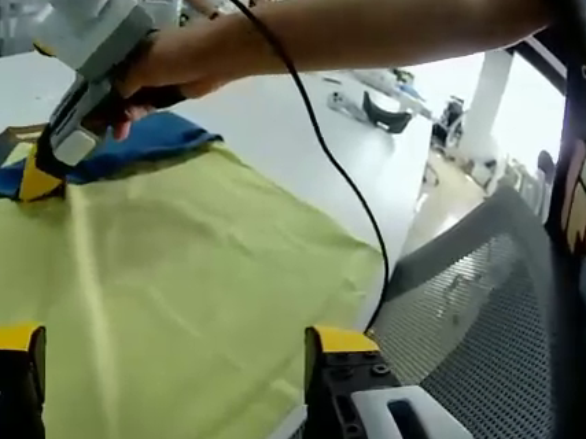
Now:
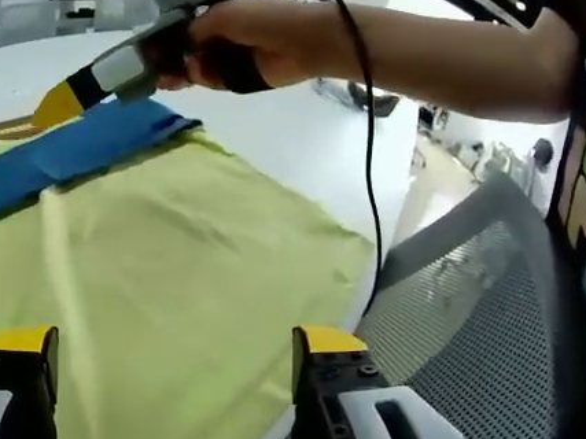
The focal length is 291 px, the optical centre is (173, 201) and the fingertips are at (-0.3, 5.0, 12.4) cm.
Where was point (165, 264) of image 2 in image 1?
[184, 266]
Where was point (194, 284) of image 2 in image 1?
[211, 286]
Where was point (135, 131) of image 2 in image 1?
[157, 141]
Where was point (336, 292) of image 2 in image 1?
[346, 300]
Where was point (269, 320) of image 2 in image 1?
[281, 323]
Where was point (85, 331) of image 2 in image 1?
[107, 327]
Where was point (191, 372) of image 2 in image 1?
[205, 369]
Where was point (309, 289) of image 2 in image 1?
[320, 296]
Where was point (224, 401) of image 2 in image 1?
[235, 398]
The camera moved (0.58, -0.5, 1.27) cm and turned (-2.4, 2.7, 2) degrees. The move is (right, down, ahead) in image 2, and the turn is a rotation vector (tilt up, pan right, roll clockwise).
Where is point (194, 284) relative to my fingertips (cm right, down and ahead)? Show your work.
Same point in image 1: (211, 286)
Lens distortion: too large to triangulate
Depth by eye ≈ 19.9 cm
Right of the camera = (x - centre x) * depth / focal length = (194 - 173) * 19.9 / 291 = 1.4 cm
Down from the camera = (y - centre y) * depth / focal length = (284 - 201) * 19.9 / 291 = 5.7 cm
From the fingertips = (right, down, depth) - fingertips = (1.4, 5.7, 19.9) - (-0.3, 5.0, 12.4) = (1.7, 0.7, 7.5) cm
Would closing now pinch that exact spot? no
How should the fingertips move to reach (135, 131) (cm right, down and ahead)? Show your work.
Same point in image 1: (157, 141)
Lens distortion: small
Without the rotation = (157, 141) rotated by (2.4, -2.7, -2) degrees = (141, 129)
Disparity in x = 141 - 135 = 6 px, too small to triangulate
Depth by eye ≈ 34.9 cm
Right of the camera ≈ -4.7 cm
Down from the camera ≈ -8.7 cm
From the fingertips = (right, down, depth) - fingertips = (-4.7, -8.7, 34.9) - (-0.3, 5.0, 12.4) = (-4.4, -13.7, 22.5) cm
Would closing now pinch that exact spot? no
